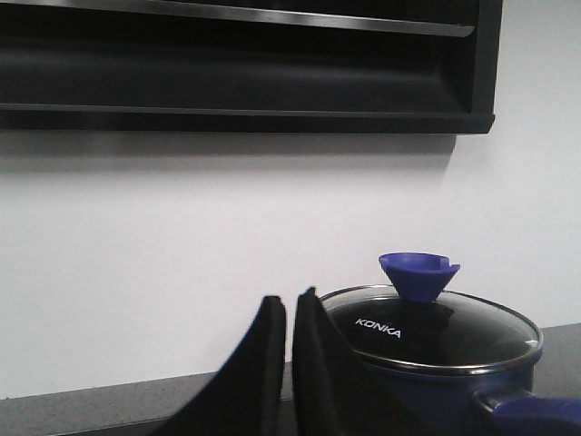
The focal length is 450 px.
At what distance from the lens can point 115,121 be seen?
0.460 meters

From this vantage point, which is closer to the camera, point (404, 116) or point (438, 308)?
point (438, 308)

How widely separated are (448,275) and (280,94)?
11.97 inches

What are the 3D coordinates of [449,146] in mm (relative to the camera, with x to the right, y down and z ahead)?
(228, -77, 646)

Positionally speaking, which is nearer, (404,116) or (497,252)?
(404,116)

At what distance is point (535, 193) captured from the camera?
687 mm

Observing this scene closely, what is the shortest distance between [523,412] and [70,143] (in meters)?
0.494

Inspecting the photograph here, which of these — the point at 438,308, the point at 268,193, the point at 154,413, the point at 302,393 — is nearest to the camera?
the point at 302,393

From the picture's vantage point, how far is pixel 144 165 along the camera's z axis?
0.534m

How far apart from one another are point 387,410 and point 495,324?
0.978ft

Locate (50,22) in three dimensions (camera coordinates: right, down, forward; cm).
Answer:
(-24.0, -17.7, 45.1)

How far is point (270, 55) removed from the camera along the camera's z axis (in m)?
0.541

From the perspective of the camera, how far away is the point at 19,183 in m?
0.499

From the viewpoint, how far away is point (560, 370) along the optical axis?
56.5cm

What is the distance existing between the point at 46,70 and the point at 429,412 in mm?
466

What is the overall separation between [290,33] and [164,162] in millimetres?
212

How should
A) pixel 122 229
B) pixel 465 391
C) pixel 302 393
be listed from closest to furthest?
pixel 302 393 → pixel 465 391 → pixel 122 229

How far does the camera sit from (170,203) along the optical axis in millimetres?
544

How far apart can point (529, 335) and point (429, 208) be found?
34.2 centimetres

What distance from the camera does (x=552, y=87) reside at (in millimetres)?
685

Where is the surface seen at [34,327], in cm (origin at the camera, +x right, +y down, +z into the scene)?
(-29.0, 14.4, 51.2)

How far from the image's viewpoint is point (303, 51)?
55.3 centimetres

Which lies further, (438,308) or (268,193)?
(268,193)
